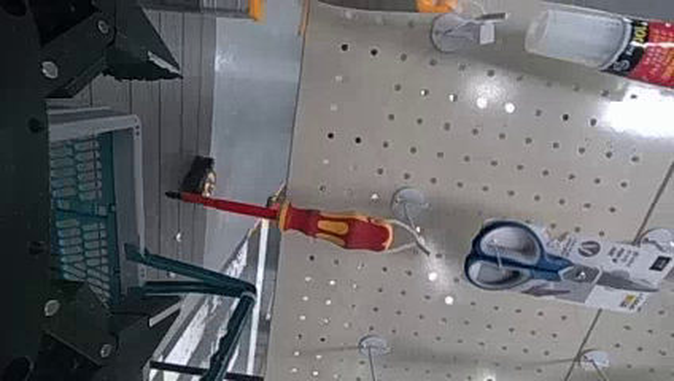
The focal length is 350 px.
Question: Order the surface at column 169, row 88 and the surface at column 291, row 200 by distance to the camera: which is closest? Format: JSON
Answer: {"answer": "surface at column 291, row 200"}

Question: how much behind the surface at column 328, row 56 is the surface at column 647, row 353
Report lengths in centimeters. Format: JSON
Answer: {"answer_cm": 10.1}

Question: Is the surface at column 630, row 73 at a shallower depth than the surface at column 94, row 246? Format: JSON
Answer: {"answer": true}

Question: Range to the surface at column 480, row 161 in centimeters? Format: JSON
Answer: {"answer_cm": 36.1}

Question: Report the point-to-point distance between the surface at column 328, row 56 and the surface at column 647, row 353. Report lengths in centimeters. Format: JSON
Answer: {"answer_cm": 53.3}

